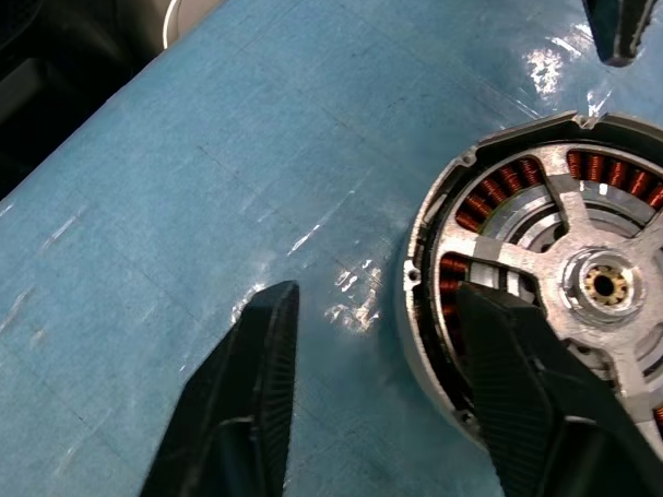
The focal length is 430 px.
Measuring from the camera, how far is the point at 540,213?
10.8cm

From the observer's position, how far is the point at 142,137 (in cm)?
14.0

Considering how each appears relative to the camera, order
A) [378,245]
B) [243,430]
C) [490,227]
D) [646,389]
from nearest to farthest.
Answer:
[243,430], [646,389], [490,227], [378,245]

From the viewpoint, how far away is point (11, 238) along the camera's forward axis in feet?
0.42

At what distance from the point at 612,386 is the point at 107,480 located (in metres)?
0.13

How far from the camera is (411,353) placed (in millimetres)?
106

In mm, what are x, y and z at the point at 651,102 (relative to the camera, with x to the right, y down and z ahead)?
(114, -52, 153)

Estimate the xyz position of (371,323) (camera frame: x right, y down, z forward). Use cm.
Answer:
(1.2, 2.2, 12.7)

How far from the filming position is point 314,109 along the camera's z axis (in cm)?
14.5

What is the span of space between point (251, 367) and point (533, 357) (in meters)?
0.05

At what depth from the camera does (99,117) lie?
5.58 inches

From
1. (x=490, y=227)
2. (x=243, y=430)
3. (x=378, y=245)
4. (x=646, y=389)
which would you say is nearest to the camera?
(x=243, y=430)

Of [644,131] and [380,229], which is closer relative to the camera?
[644,131]

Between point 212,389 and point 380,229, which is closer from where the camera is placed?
point 212,389

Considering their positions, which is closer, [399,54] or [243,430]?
[243,430]

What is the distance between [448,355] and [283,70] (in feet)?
0.35

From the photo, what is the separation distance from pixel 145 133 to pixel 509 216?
0.375 ft

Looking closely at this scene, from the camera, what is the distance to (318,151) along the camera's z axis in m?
0.14

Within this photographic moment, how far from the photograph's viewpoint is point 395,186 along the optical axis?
139mm

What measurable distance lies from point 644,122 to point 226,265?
0.12 meters

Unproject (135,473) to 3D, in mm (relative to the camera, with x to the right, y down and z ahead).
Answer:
(-52, 60, 114)

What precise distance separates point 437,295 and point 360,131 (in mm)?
65

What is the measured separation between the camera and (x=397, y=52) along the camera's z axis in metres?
0.15
